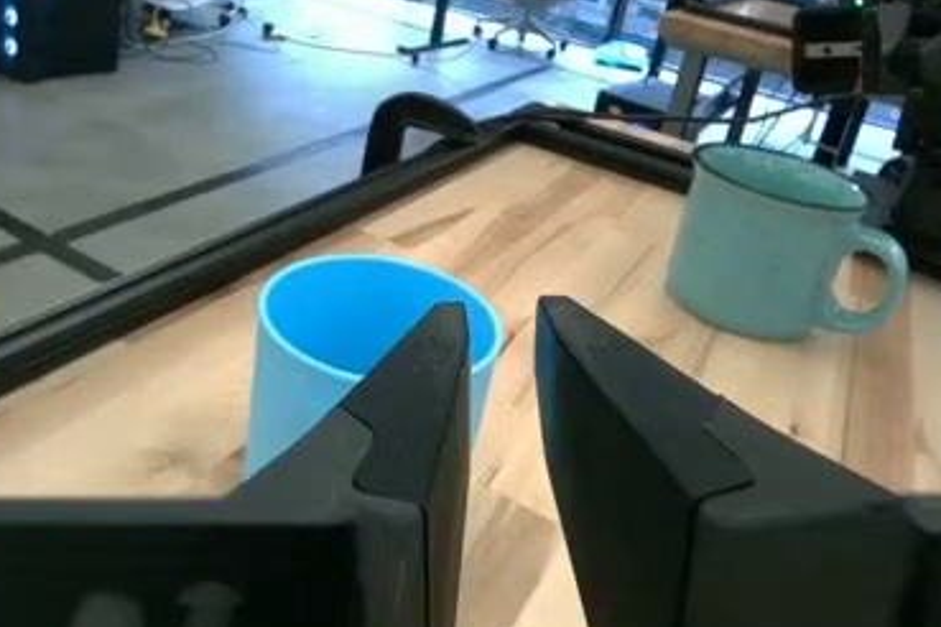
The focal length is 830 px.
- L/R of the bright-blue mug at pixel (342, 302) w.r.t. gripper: left
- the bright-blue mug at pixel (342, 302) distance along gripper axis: 19.6 centimetres
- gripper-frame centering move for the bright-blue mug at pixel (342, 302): left: 4.2 centimetres / down: 9.7 centimetres
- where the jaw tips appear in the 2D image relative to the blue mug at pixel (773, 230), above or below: below
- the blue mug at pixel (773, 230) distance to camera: 49.3 centimetres
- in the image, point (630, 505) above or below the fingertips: below
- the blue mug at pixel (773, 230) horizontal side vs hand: right
